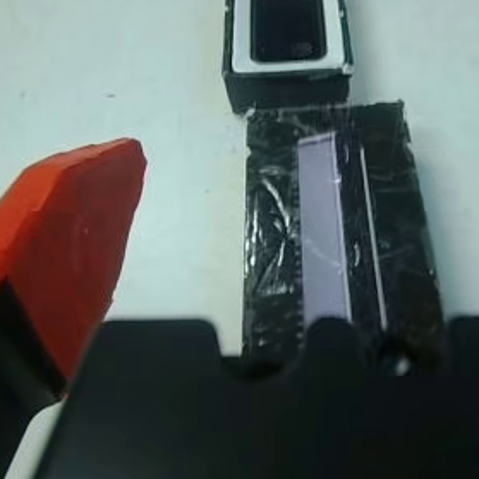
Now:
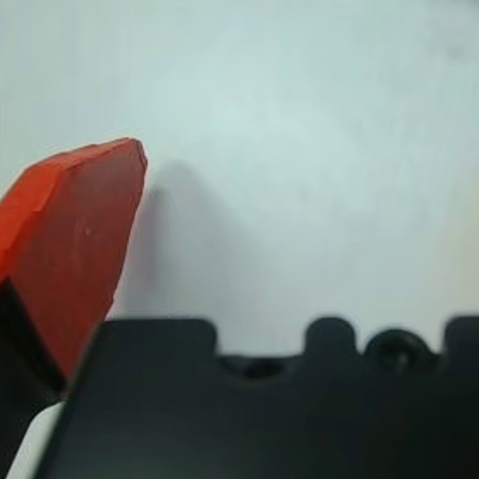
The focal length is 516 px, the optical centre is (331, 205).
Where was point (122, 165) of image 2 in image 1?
on the gripper
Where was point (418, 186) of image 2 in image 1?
hidden
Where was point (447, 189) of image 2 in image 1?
hidden
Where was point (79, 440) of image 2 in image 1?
on the gripper
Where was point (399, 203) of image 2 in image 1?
hidden
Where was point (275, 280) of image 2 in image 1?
hidden
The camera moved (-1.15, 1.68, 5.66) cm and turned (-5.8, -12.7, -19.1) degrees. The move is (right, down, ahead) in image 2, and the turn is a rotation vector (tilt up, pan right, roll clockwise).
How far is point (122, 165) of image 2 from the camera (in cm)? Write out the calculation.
Same point in image 1: it moves with the camera, so can't triangulate
Depth by eye ≈ 11.6 cm
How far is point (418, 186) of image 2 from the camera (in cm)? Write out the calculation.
Same point in image 1: hidden, so can't triangulate
Depth by eye ≈ 14.1 cm
